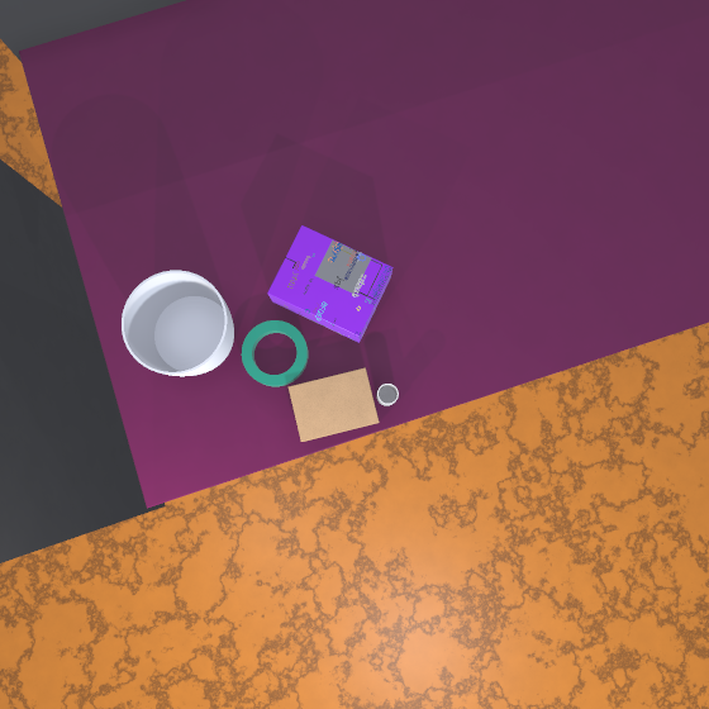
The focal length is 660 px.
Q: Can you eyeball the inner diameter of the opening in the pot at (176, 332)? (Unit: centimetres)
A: 15.7 cm
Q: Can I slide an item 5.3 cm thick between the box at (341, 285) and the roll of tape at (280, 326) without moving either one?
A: nope
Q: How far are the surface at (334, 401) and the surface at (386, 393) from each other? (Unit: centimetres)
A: 9.5 cm
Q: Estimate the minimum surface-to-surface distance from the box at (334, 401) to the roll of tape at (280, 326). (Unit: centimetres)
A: 0.8 cm
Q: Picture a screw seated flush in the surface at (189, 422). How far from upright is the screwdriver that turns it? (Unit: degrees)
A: 0 deg
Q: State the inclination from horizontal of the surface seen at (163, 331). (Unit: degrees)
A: 0 deg
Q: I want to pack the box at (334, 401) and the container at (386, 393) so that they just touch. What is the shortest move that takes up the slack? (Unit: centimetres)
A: 0.7 cm
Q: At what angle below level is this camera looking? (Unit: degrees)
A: 83 deg
